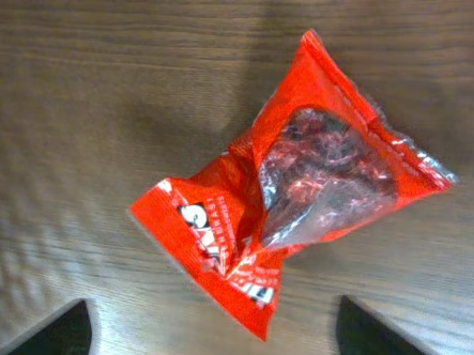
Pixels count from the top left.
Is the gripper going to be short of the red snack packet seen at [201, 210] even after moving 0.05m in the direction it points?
Yes
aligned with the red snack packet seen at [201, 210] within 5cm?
Yes
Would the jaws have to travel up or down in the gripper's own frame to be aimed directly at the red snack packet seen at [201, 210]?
Down
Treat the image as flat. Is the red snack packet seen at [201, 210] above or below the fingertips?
Above
